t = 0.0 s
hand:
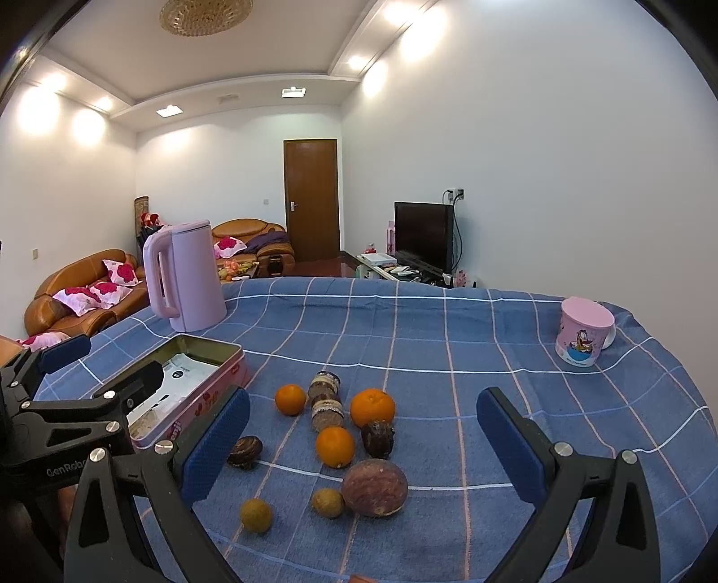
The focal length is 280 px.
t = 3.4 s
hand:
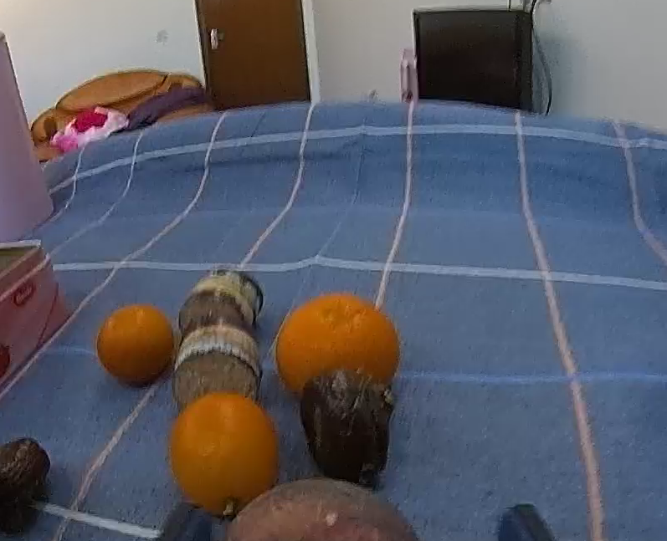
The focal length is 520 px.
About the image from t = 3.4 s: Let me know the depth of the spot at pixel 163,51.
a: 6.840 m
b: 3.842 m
b
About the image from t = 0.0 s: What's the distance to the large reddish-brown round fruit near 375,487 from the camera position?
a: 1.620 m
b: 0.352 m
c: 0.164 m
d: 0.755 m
c
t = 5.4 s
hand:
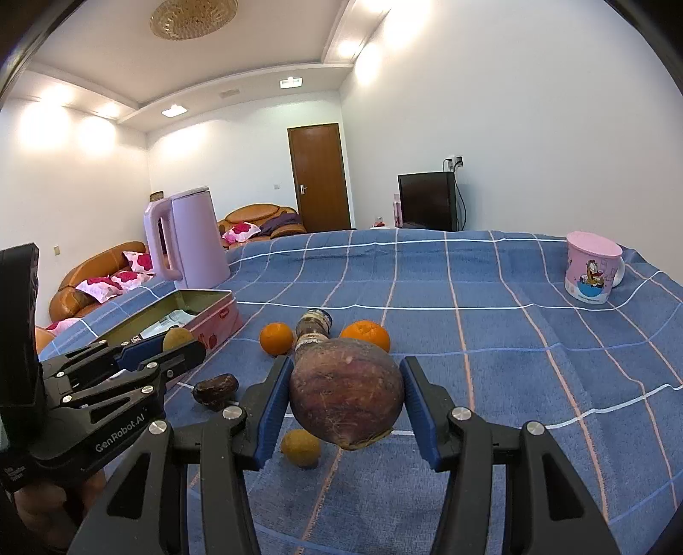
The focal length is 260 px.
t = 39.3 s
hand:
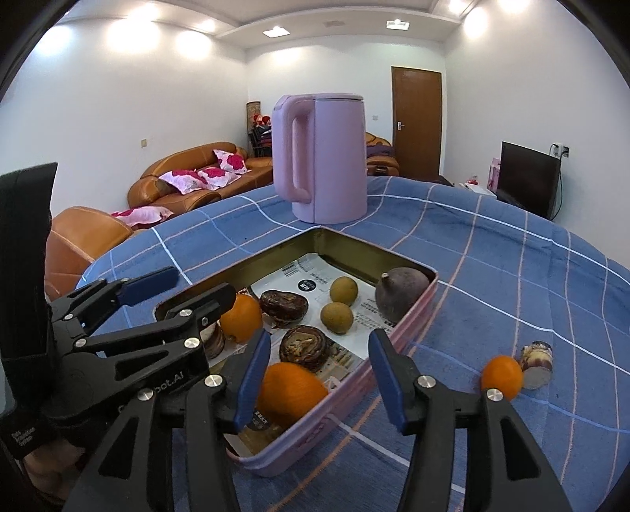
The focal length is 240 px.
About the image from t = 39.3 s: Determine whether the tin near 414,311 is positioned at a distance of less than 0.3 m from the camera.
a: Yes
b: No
a
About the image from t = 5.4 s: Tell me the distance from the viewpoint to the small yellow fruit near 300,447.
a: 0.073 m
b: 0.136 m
b
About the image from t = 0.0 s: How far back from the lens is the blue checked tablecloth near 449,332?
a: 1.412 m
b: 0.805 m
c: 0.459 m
c
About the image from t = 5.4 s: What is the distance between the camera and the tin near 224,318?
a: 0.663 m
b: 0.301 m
b
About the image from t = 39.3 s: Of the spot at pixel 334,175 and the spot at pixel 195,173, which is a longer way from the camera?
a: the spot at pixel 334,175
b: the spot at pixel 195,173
b
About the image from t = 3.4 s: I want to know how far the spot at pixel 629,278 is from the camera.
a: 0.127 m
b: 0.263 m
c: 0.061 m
b
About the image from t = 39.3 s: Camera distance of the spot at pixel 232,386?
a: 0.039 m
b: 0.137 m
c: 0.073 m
c
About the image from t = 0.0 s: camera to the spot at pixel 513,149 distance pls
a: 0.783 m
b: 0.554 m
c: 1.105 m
c
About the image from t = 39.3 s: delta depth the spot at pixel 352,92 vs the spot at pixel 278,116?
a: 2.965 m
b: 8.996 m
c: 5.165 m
a
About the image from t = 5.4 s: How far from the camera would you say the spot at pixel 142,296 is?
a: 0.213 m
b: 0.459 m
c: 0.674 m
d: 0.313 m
b
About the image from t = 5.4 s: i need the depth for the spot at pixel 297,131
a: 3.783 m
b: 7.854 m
a
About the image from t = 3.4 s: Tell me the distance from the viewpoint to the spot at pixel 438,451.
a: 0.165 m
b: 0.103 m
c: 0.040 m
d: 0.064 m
a
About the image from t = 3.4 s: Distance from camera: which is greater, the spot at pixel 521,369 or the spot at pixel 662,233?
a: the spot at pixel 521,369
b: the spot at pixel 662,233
b
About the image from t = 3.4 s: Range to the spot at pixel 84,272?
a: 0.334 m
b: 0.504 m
a
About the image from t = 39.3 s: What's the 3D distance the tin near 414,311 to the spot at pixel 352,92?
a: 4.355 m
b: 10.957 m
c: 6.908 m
a
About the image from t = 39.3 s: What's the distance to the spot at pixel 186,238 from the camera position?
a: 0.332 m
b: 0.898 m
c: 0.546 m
a
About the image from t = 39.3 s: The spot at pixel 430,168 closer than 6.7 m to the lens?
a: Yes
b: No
a
